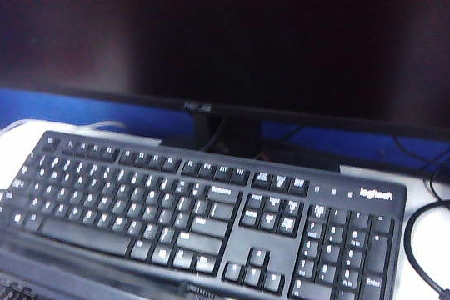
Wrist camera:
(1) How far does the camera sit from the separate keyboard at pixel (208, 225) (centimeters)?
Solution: 38.4 cm.
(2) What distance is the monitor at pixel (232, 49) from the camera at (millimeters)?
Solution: 302 mm.
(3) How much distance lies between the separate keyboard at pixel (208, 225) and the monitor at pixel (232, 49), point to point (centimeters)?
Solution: 16.9 cm.
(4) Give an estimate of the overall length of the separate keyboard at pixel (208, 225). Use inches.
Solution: 17.3 in.
